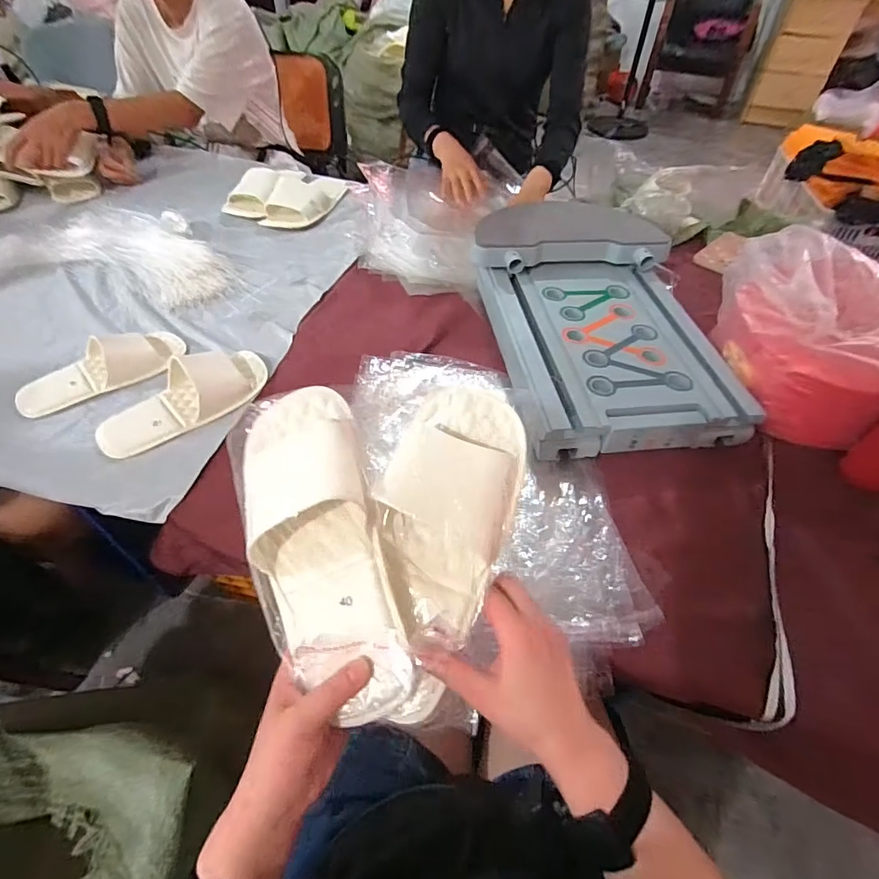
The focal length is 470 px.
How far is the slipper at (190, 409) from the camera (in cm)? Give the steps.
Edge pixels: (94, 441), (265, 362)
Physical size parallel to the image plane ≈ 26.2 cm
Size in pixels = sqrt((265 - 94)^2 + (441 - 362)^2) = 188 px
Distance from the camera = focal length * physical size / size in pixels = 470 * 26.2 / 188 = 65.5 cm
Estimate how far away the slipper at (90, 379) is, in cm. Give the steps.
Edge pixels: (13, 401), (181, 339)
Physical size parallel to the image plane ≈ 26.3 cm
Size in pixels = sqrt((181 - 13)^2 + (401 - 339)^2) = 179 px
Distance from the camera = focal length * physical size / size in pixels = 470 * 26.3 / 179 = 69.1 cm
